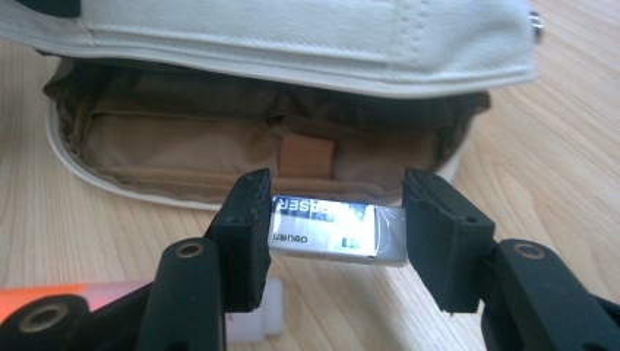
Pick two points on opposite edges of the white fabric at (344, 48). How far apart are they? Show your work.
True span ≈ 17.9 cm
Endpoints: (38, 48), (531, 48)
Apparent span = 531 - 38 = 493 px
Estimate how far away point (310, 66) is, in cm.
10.7
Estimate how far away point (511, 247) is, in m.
0.065
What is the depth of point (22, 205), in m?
0.171
